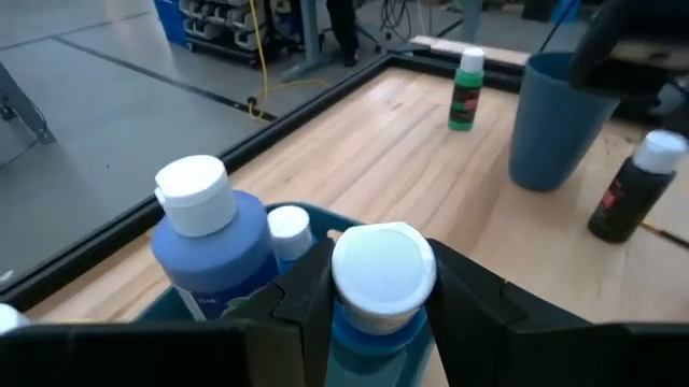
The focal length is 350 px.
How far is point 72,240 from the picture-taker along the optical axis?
1.49m

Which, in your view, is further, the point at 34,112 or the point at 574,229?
the point at 34,112

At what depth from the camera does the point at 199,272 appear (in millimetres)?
138

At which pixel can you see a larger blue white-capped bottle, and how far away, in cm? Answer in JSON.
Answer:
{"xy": [210, 231], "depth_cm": 14.0}

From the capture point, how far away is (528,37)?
3.03m

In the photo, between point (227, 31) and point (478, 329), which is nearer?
point (478, 329)

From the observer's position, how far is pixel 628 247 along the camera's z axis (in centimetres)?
30.6

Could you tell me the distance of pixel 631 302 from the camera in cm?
26.6

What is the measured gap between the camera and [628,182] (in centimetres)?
27.6

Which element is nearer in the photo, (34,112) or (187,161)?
(187,161)

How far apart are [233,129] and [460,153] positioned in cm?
195.0

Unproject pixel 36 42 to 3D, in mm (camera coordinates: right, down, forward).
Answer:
(-3163, -1568, 3511)

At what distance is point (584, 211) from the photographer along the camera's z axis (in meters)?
0.34

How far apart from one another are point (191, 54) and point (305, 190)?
131.91 inches

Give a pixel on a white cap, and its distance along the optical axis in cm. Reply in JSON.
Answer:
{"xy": [383, 269], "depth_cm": 8.6}

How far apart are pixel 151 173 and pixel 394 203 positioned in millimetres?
1837

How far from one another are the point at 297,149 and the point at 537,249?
0.948ft

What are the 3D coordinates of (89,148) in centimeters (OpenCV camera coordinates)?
(-151.9, -28.1, 203.5)

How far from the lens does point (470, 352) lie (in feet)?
0.23
